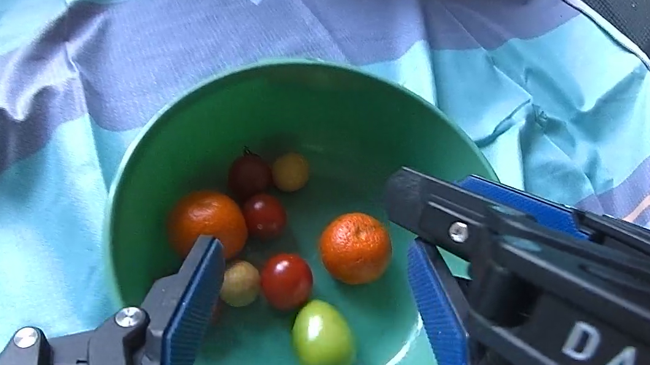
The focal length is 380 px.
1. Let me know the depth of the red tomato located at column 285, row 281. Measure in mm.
I'd say 191 millimeters.
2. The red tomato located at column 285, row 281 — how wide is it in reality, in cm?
Approximately 2.9 centimeters.
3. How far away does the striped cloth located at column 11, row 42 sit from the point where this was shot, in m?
0.267 meters, roughly.
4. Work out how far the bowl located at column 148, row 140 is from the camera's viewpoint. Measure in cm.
17.3 centimeters or so.
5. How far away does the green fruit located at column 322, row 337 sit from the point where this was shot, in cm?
Close to 17.3 centimeters.
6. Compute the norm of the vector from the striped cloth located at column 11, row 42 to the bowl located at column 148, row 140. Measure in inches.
Roughly 10.1 inches.
